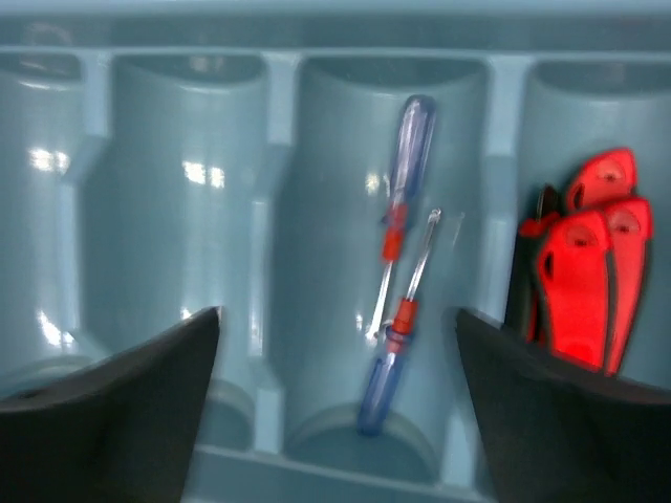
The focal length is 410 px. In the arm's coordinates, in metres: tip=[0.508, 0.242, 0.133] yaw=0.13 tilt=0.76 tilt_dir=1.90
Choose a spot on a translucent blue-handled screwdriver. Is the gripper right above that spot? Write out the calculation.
Translucent blue-handled screwdriver: pixel (388, 366)
Going straight down, the gripper lands at: (372, 269)
Error right in the image ≈ 0.010 m
Error up in the image ≈ -0.068 m
Image right, in the arm's axes = (cos(yaw), sin(yaw)) = (cos(0.13), sin(0.13)) = (0.992, 0.130)
Image up, in the arm's axes = (-sin(yaw), cos(yaw)) = (-0.130, 0.992)
Move = error right × image right + error up × image up = 0.010 × (0.992, 0.130) + (-0.068) × (-0.130, 0.992) = (0.019, -0.066) m
Target = tip + move = (0.508, 0.242) + (0.019, -0.066) = (0.527, 0.176) m
Length of the move = √(0.019² + (-0.066)²) = 0.069 m
Lined up (within 0.02 m)? 0.069 ≥ 0.02, so no
